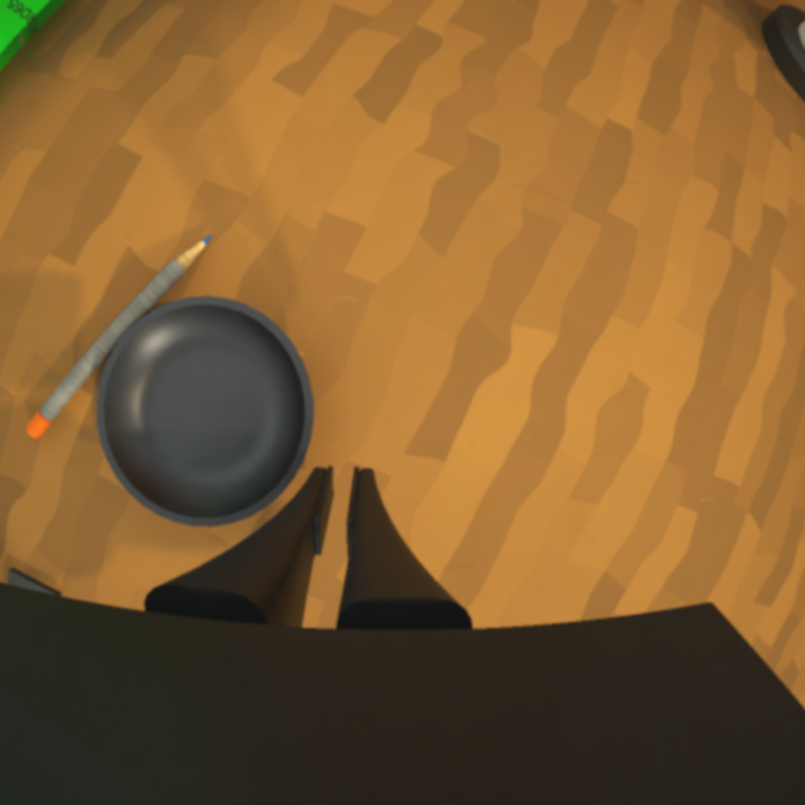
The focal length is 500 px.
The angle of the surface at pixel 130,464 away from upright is 41°.
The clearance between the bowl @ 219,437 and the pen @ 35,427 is 0.9 cm.
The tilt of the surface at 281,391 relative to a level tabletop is 34°.
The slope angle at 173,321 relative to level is 49°.
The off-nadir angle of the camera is 7°.
